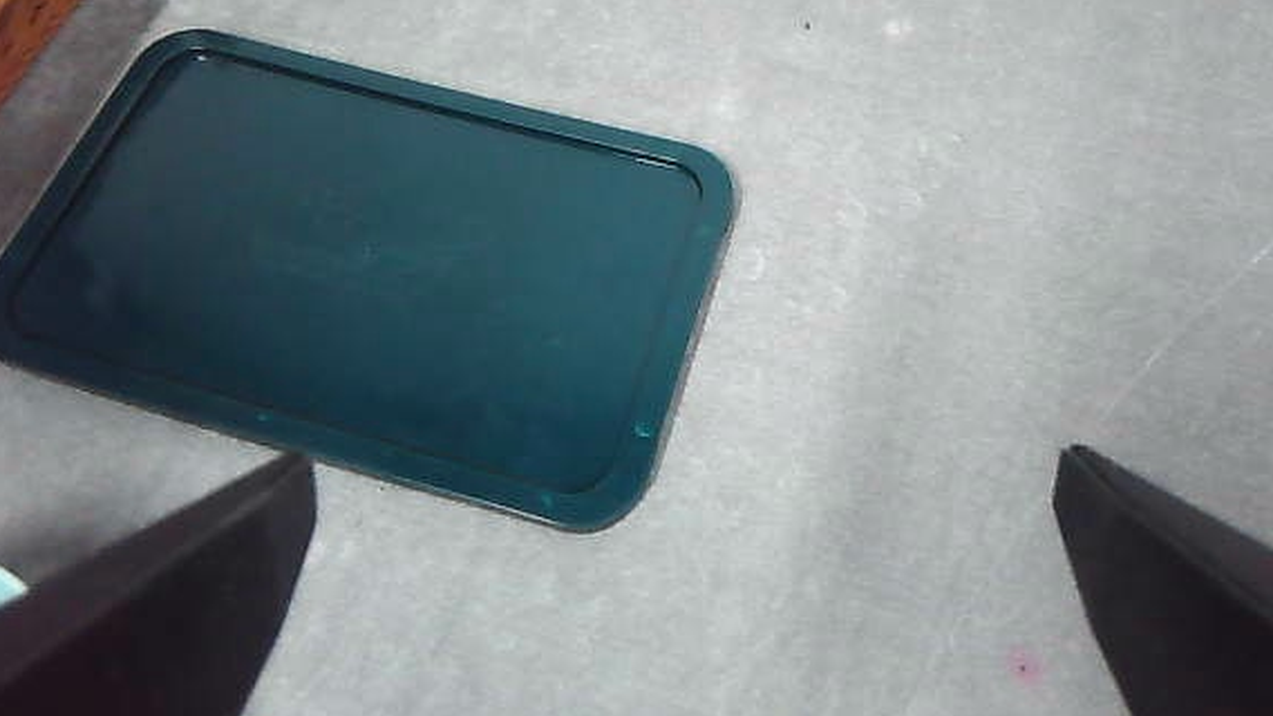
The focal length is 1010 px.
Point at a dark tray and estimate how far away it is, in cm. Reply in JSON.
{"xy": [376, 267], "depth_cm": 39.9}
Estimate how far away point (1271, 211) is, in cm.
41.3
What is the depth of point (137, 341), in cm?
38.3
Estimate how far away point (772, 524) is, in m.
0.352
